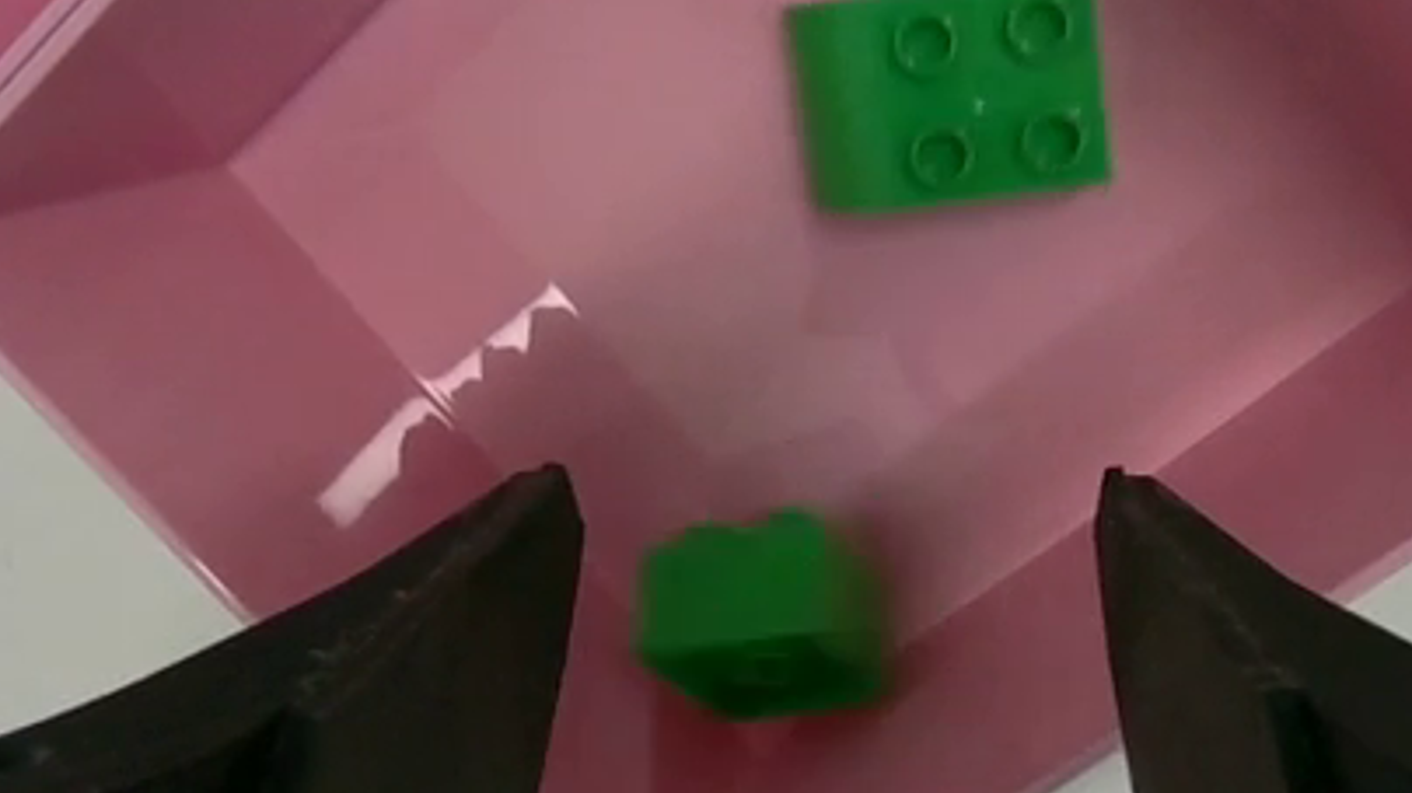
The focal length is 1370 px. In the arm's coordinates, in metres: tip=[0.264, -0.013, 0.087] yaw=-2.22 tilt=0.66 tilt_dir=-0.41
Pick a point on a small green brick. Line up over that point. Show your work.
Small green brick: at (760, 613)
Going straight down, the gripper lands at: (939, 334)
Offset right in the image ≈ -0.025 m
Offset up in the image ≈ -0.039 m
Image right, in the arm's axes = (cos(yaw), sin(yaw)) = (cos(-2.22), sin(-2.22)) = (-0.605, -0.797)
Image up, in the arm's axes = (-sin(yaw), cos(yaw)) = (0.797, -0.605)
Move = offset right × image right + offset up × image up = -0.025 × (-0.605, -0.797) + (-0.039) × (0.797, -0.605) = (-0.016, 0.044) m
New position = tip + move = (0.264, -0.013) + (-0.016, 0.044) = (0.248, 0.031) m
Distance to move = √((-0.016)² + 0.044²) = 0.047 m
Lined up before the move (within 0.02 m)? 0.047 ≥ 0.02, so no
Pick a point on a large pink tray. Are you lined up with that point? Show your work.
Large pink tray: at (637, 19)
Going straight down, the gripper lands at: (939, 334)
Offset right in the image ≈ -0.048 m
Offset up in the image ≈ 0.052 m
Image right, in the arm's axes = (cos(yaw), sin(yaw)) = (cos(-2.22), sin(-2.22)) = (-0.605, -0.797)
Image up, in the arm's axes = (-sin(yaw), cos(yaw)) = (0.797, -0.605)
Move = offset right × image right + offset up × image up = -0.048 × (-0.605, -0.797) + 0.052 × (0.797, -0.605) = (0.070, 0.007) m
New position = tip + move = (0.264, -0.013) + (0.070, 0.007) = (0.334, -0.006) m
Distance to move = √(0.070² + 0.007²) = 0.070 m
Lined up (within 0.02 m)? 0.070 ≥ 0.02, so no
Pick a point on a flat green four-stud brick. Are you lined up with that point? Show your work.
Flat green four-stud brick: at (955, 89)
Going straight down, the gripper lands at: (939, 334)
Offset right in the image ≈ 0.005 m
Offset up in the image ≈ 0.041 m
Image right, in the arm's axes = (cos(yaw), sin(yaw)) = (cos(-2.22), sin(-2.22)) = (-0.605, -0.797)
Image up, in the arm's axes = (-sin(yaw), cos(yaw)) = (0.797, -0.605)
Move = offset right × image right + offset up × image up = 0.005 × (-0.605, -0.797) + 0.041 × (0.797, -0.605) = (0.030, -0.029) m
New position = tip + move = (0.264, -0.013) + (0.030, -0.029) = (0.294, -0.042) m
Distance to move = √(0.030² + (-0.029)²) = 0.042 m
Lined up (within 0.02 m)? 0.042 ≥ 0.02, so no
